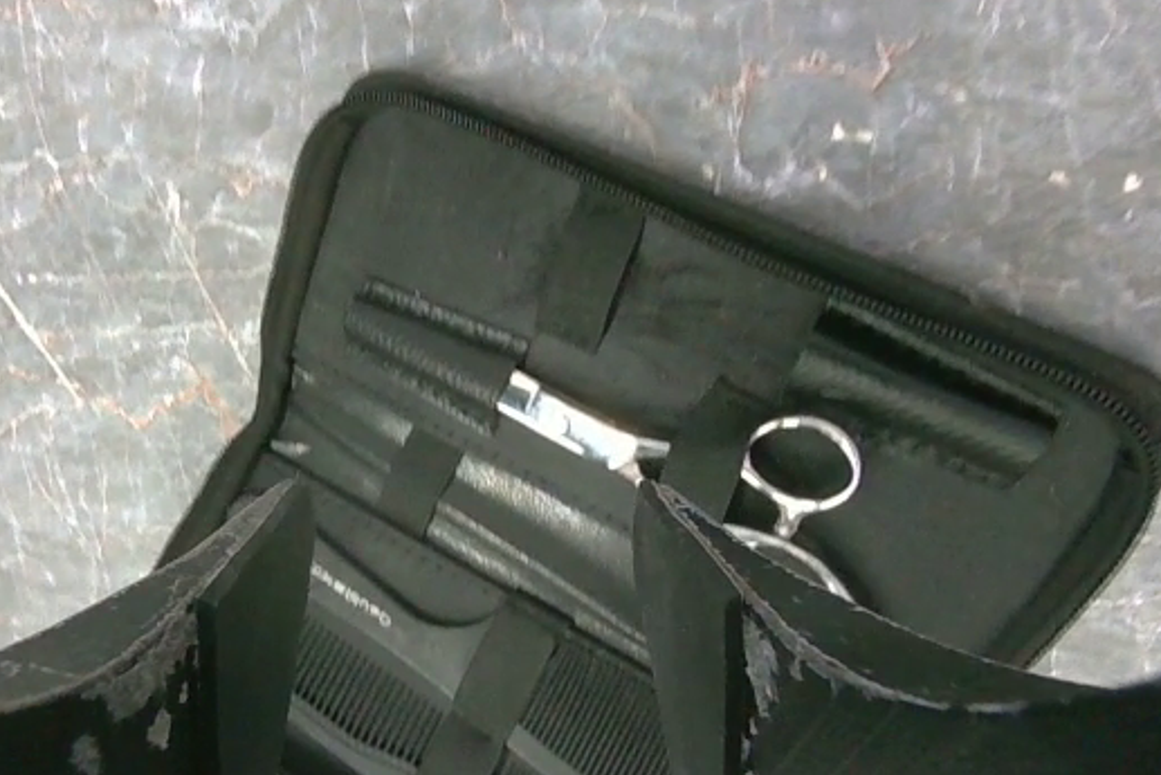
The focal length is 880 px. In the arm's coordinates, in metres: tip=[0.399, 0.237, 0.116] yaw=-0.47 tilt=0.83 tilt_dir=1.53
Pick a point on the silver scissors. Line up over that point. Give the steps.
Silver scissors: at (526, 400)
Going straight down, the gripper lands at: (618, 420)
Error right in the image ~ -0.025 m
Error up in the image ~ 0.003 m
Image right, in the arm's axes = (cos(yaw), sin(yaw)) = (cos(-0.47), sin(-0.47)) = (0.892, -0.453)
Image up, in the arm's axes = (-sin(yaw), cos(yaw)) = (0.453, 0.892)
Move = error right * image right + error up * image up = -0.025 * (0.892, -0.453) + 0.003 * (0.453, 0.892) = (-0.021, 0.014) m
New position = tip + move = (0.399, 0.237) + (-0.021, 0.014) = (0.378, 0.251) m
Length of the move = sqrt((-0.021)**2 + 0.014**2) = 0.025 m
Lined up already (within 0.02 m)? 0.025 >= 0.02, so no
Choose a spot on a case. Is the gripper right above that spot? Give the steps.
Case: at (486, 737)
Going straight down, the gripper lands at: (618, 420)
Error right in the image ~ -0.034 m
Error up in the image ~ -0.092 m
Image right, in the arm's axes = (cos(yaw), sin(yaw)) = (cos(-0.47), sin(-0.47)) = (0.892, -0.453)
Image up, in the arm's axes = (-sin(yaw), cos(yaw)) = (0.453, 0.892)
Move = error right * image right + error up * image up = -0.034 * (0.892, -0.453) + (-0.092) * (0.453, 0.892) = (-0.072, -0.067) m
New position = tip + move = (0.399, 0.237) + (-0.072, -0.067) = (0.327, 0.170) m
Length of the move = sqrt((-0.072)**2 + (-0.067)**2) = 0.098 m
Lined up (within 0.02 m)? 0.098 >= 0.02, so no
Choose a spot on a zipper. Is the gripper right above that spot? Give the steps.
Zipper: at (387, 97)
Going straight down, the gripper lands at: (618, 420)
Error right in the image ~ -0.062 m
Error up in the image ~ 0.085 m
Image right, in the arm's axes = (cos(yaw), sin(yaw)) = (cos(-0.47), sin(-0.47)) = (0.892, -0.453)
Image up, in the arm's axes = (-sin(yaw), cos(yaw)) = (0.453, 0.892)
Move = error right * image right + error up * image up = -0.062 * (0.892, -0.453) + 0.085 * (0.453, 0.892) = (-0.017, 0.104) m
New position = tip + move = (0.399, 0.237) + (-0.017, 0.104) = (0.382, 0.341) m
Length of the move = sqrt((-0.017)**2 + 0.104**2) = 0.105 m
Lined up (within 0.02 m)? 0.105 >= 0.02, so no
